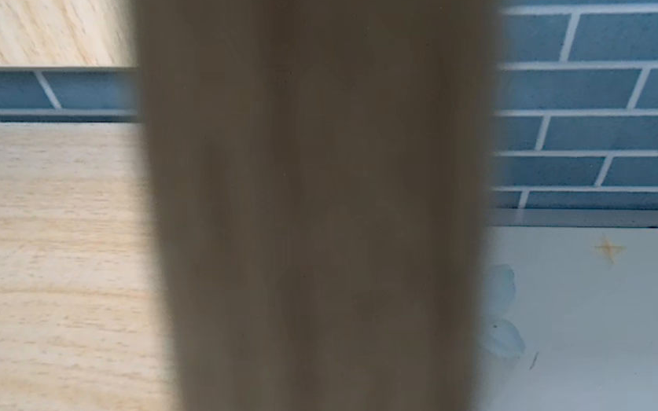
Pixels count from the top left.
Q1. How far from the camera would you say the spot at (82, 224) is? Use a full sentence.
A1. Looking through the camera, the spot at (82, 224) is about 166 millimeters away.

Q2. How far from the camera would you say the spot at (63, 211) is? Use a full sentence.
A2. Looking through the camera, the spot at (63, 211) is about 170 millimeters away.

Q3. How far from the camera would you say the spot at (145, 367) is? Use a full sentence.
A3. Looking through the camera, the spot at (145, 367) is about 134 millimeters away.

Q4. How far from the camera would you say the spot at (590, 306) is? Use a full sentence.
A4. Looking through the camera, the spot at (590, 306) is about 425 millimeters away.

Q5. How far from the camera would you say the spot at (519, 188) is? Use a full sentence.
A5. Looking through the camera, the spot at (519, 188) is about 496 millimeters away.

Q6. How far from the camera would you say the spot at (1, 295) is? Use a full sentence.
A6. Looking through the camera, the spot at (1, 295) is about 151 millimeters away.

